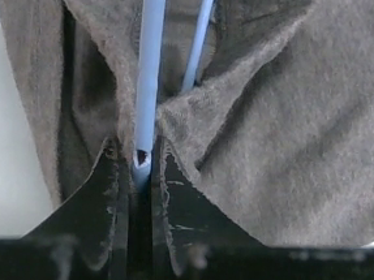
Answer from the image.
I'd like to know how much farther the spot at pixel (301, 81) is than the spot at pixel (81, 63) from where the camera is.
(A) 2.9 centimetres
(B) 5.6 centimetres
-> (A)
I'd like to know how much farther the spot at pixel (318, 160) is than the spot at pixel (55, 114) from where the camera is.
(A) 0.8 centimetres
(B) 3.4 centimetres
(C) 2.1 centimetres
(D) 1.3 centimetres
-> (B)
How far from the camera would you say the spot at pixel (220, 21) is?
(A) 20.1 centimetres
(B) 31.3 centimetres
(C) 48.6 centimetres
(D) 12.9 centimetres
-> (A)
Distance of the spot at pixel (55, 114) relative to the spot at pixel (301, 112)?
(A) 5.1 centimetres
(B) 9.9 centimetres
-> (B)
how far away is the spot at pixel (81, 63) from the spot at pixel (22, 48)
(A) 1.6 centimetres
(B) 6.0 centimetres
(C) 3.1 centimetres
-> (C)
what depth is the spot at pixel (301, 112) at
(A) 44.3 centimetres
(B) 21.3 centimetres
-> (B)
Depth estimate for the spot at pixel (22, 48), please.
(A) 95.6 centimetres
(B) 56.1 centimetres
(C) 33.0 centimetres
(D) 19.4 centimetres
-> (D)
